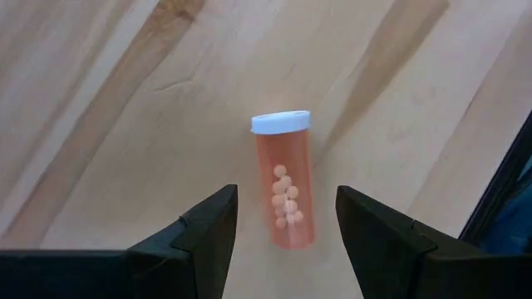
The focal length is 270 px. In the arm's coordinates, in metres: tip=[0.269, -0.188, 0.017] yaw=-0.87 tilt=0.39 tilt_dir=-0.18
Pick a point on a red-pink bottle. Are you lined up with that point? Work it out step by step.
Red-pink bottle: pixel (285, 193)
Where the gripper would land: (281, 190)
Offset right in the image ≈ 0.002 m
Offset up in the image ≈ -0.001 m
Image right, in the arm's axes = (cos(yaw), sin(yaw)) = (cos(-0.87), sin(-0.87)) = (0.645, -0.764)
Image up, in the arm's axes = (-sin(yaw), cos(yaw)) = (0.764, 0.645)
Move = offset right · image right + offset up · image up = 0.002 · (0.645, -0.764) + (-0.001) · (0.764, 0.645) = (0.001, -0.002) m
New position = tip + move = (0.269, -0.188) + (0.001, -0.002) = (0.270, -0.190) m
Length of the move = √(0.001² + (-0.002)²) = 0.002 m
Lined up (within 0.02 m)? 0.002 < 0.02, so yes
